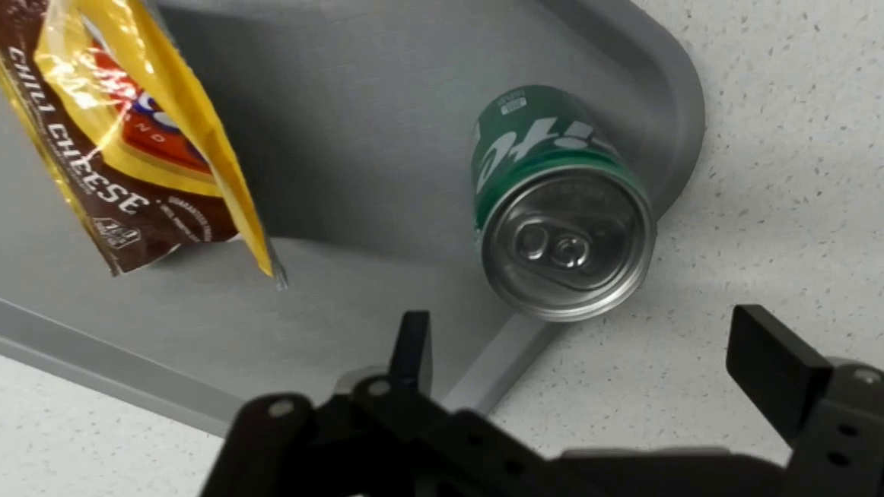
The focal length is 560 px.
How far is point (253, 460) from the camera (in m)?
0.09
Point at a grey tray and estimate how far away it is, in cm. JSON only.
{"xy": [351, 82], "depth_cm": 24.3}
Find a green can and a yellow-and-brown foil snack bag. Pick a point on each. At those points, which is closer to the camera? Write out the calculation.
Green can: at (564, 217), depth: about 16.5 cm
Yellow-and-brown foil snack bag: at (107, 97), depth: about 20.5 cm
Depths: 16.5 < 20.5
Closer to the camera: green can
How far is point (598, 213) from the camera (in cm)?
16.6
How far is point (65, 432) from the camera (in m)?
0.34
